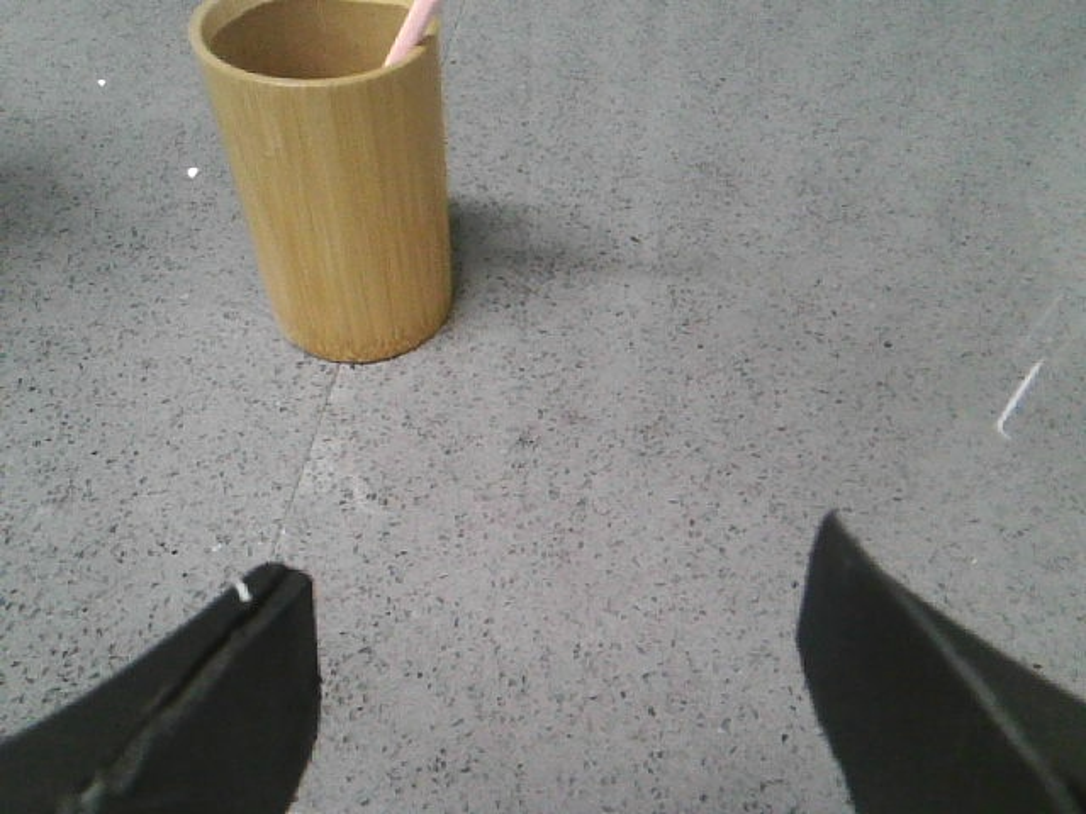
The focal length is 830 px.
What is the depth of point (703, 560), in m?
0.30
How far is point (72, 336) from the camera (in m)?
0.37
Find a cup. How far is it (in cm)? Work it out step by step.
Pixel: (333, 136)
Edge pixels: (236, 184), (445, 169)
Size in the image = √((445 - 236)² + (184 - 169)²) = 210 px
Physical size ≈ 7.6 cm
Distance from the camera = focal length × physical size / size in the image = 830 × 7.6 / 210 = 30.0 cm
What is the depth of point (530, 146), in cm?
46.3
